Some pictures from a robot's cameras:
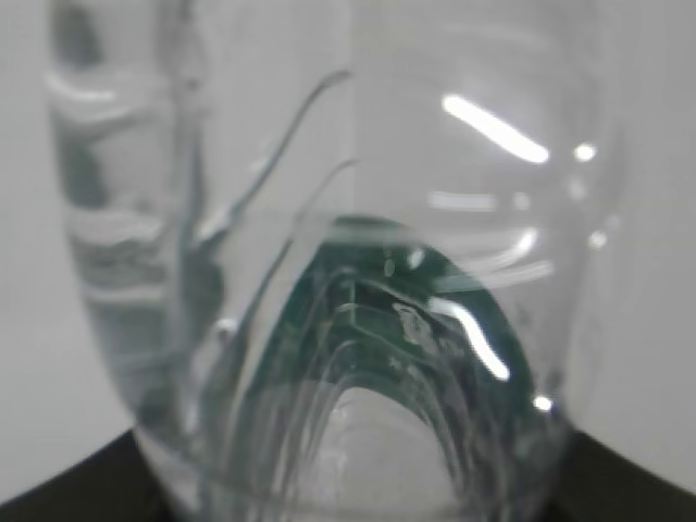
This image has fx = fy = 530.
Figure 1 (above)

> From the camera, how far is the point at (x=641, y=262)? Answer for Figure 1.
0.303m.
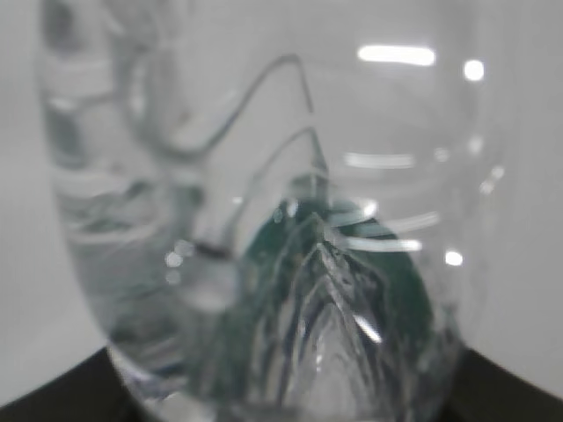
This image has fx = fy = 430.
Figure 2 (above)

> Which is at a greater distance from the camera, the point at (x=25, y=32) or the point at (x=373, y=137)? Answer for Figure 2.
The point at (x=373, y=137).
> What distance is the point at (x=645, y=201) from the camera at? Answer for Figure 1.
0.307m.
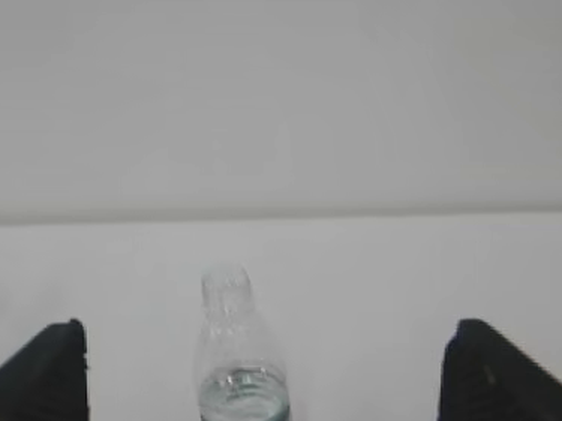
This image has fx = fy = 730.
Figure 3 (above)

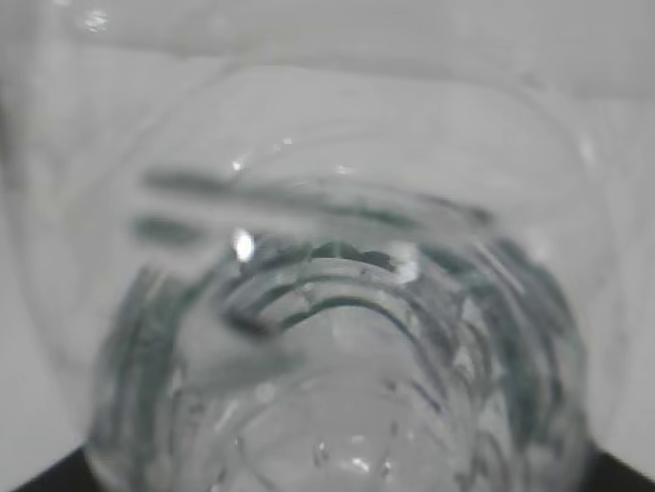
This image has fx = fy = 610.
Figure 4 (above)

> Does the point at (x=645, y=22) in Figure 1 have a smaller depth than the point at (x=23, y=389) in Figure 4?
No.
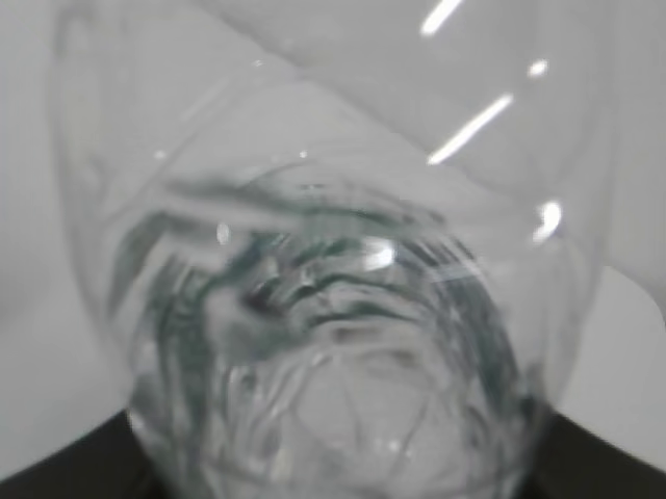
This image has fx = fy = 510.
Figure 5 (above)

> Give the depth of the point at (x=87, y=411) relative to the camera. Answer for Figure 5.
0.216m.
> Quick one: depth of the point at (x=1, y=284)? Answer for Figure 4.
0.283m.
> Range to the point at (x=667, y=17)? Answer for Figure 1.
0.311m.
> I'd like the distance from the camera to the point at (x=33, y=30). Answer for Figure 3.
0.596m.
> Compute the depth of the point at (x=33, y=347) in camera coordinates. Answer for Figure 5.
0.220m.
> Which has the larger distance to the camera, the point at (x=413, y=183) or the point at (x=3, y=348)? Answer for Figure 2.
The point at (x=413, y=183).
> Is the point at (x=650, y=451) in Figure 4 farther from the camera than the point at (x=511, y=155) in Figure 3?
No.
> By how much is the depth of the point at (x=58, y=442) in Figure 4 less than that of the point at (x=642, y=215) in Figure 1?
0.081m.
